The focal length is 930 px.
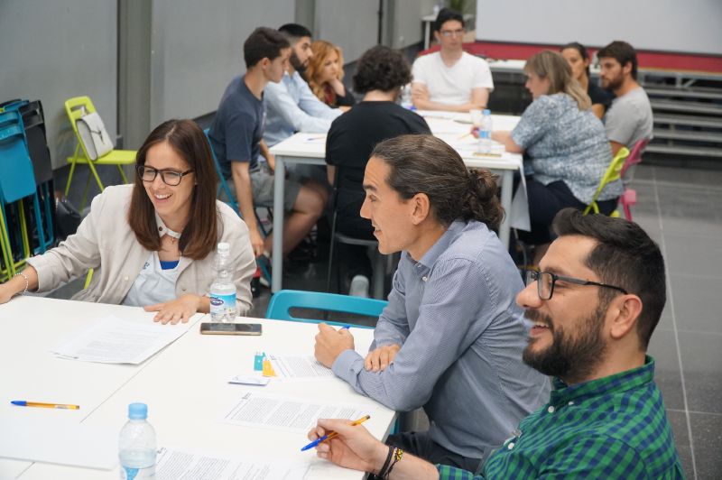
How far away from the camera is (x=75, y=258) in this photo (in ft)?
10.6

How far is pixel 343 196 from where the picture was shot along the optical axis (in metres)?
5.11

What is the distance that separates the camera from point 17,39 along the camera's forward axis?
5223 millimetres

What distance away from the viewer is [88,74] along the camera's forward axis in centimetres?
611

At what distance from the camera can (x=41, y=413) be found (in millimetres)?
2238

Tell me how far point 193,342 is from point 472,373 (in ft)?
2.72

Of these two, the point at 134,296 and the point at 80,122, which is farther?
the point at 80,122

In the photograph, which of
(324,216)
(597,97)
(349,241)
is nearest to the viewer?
(349,241)

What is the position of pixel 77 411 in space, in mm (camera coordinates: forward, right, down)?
(2256, -685, 415)

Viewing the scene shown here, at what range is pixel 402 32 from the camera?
15.1m

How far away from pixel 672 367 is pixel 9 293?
330 cm

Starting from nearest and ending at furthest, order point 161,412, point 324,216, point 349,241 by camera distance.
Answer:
point 161,412, point 349,241, point 324,216

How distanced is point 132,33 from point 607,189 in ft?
11.2

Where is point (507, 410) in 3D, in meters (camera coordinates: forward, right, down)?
(2.49, 0.39, 0.46)

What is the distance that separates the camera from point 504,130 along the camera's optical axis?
6.53 meters

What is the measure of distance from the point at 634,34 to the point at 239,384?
10588 mm

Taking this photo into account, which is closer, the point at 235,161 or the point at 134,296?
the point at 134,296

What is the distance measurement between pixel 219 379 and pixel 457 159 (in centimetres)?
91

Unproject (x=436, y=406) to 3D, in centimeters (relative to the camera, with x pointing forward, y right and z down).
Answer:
(256, 21, 46)

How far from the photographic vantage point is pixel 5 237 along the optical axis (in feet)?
15.3

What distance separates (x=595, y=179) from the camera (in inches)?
226

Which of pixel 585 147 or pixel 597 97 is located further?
pixel 597 97

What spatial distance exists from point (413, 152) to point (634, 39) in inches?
397
